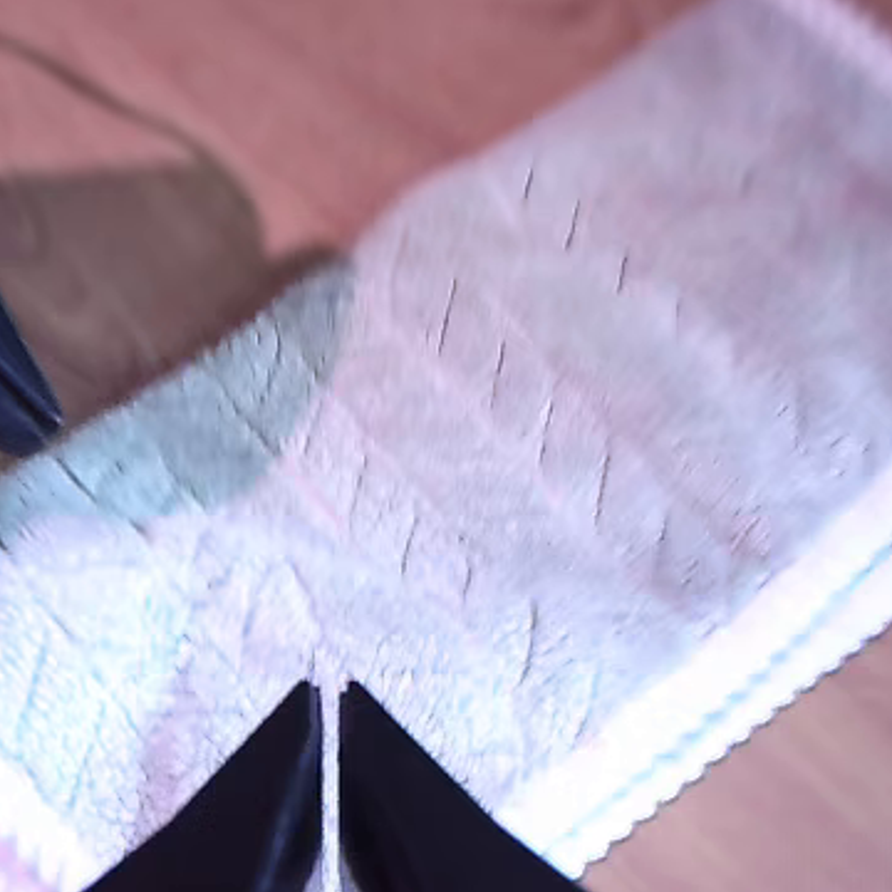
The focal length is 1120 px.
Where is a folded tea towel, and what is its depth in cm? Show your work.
Location: (546, 405)
Edges: (346, 263), (693, 780)
Apparent size = sqrt((693 - 346)**2 + (780 - 263)**2) = 623 px
Real size ~ 14.0 cm
Distance = focal length * real size / apparent size = 1120 * 14.0 / 623 = 25.2 cm
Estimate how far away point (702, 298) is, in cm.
26.4
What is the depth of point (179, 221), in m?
0.289
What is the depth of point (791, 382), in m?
0.251
